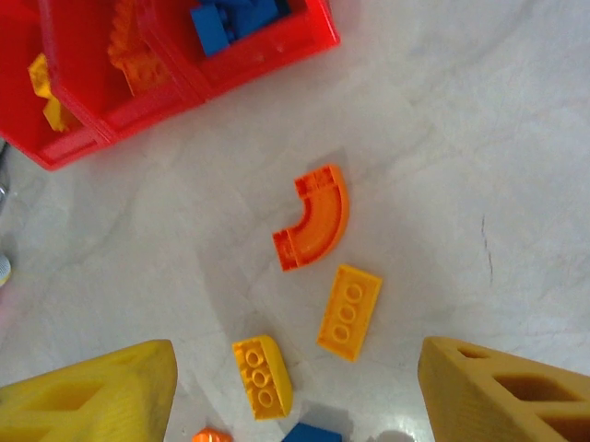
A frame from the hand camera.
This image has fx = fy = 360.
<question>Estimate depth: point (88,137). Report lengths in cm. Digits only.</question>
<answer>35.9</answer>
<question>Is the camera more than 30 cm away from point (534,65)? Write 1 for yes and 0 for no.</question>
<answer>0</answer>
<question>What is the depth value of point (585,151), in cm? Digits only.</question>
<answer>20.1</answer>
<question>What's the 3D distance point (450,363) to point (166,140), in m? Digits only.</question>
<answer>0.343</answer>
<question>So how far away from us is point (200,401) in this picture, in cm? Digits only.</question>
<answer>34.8</answer>
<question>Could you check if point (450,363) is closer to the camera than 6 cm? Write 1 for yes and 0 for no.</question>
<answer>0</answer>
